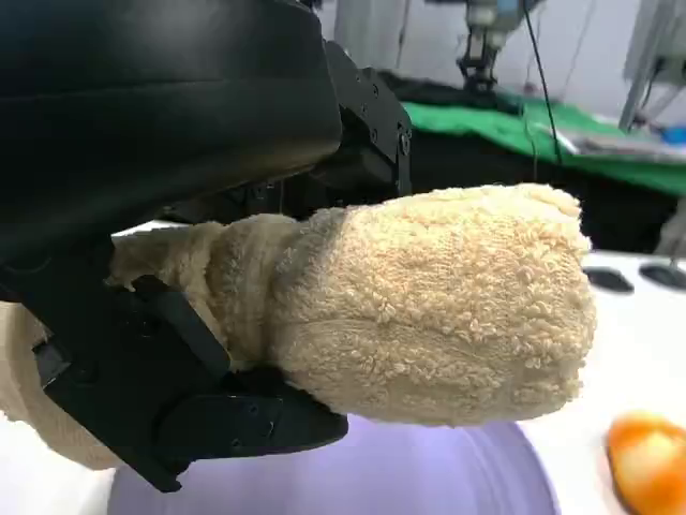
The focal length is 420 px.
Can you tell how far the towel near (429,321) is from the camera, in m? 0.09 m
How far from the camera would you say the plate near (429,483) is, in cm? 22 cm
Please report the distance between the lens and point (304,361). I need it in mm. 95 mm
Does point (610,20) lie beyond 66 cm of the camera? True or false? true
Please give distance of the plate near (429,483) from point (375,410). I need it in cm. 15 cm
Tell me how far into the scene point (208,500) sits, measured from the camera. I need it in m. 0.20 m
